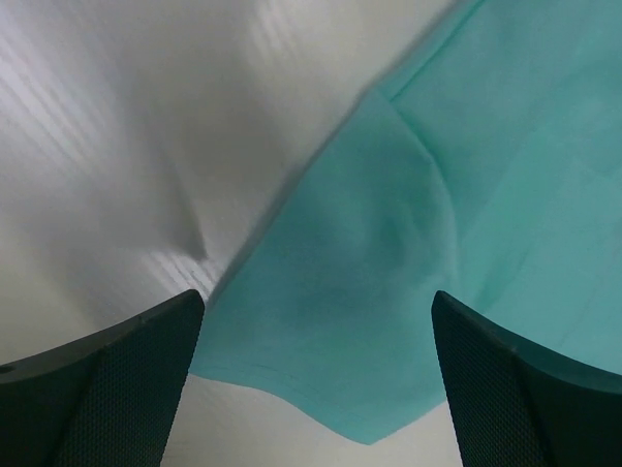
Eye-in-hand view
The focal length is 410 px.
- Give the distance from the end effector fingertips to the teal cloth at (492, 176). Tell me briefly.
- 93 mm.
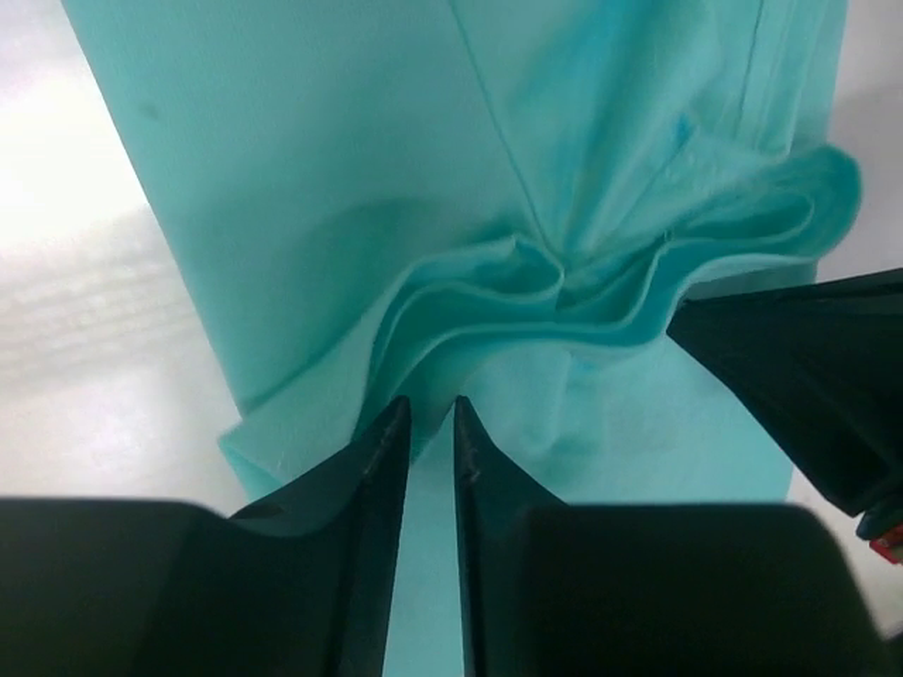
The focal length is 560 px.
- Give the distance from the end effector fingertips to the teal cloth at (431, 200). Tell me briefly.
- 58 mm.
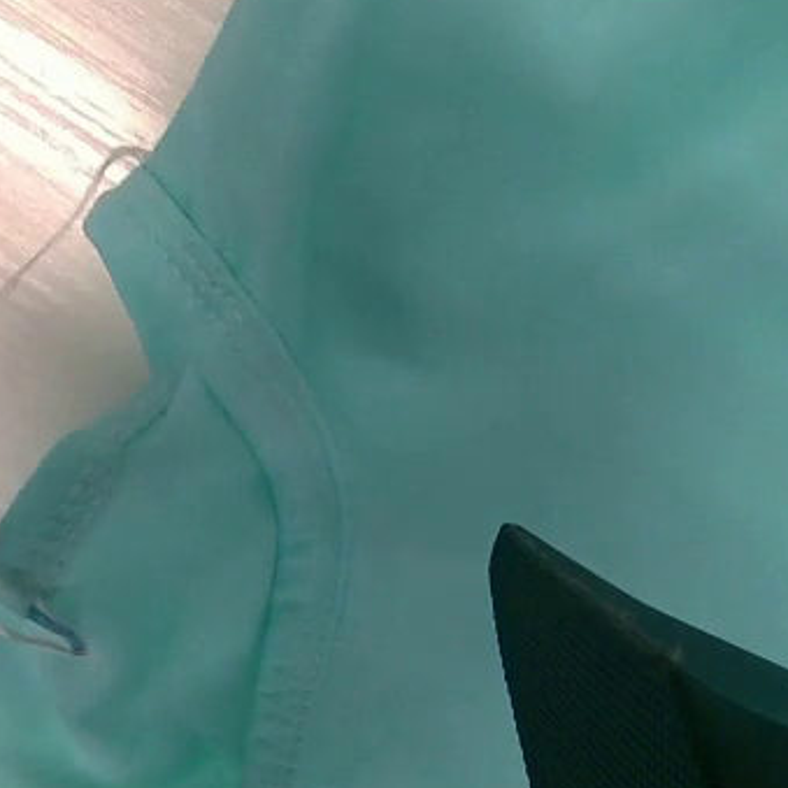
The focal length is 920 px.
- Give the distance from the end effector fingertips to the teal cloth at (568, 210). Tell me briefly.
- 93 mm.
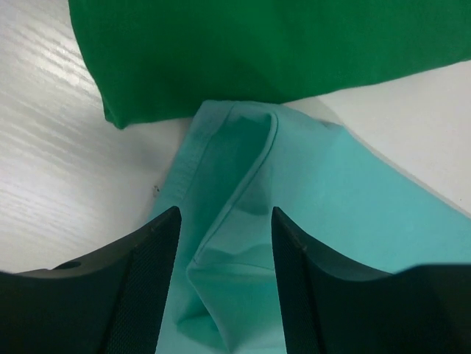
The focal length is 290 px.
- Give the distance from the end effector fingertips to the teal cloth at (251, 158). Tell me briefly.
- 33 mm.
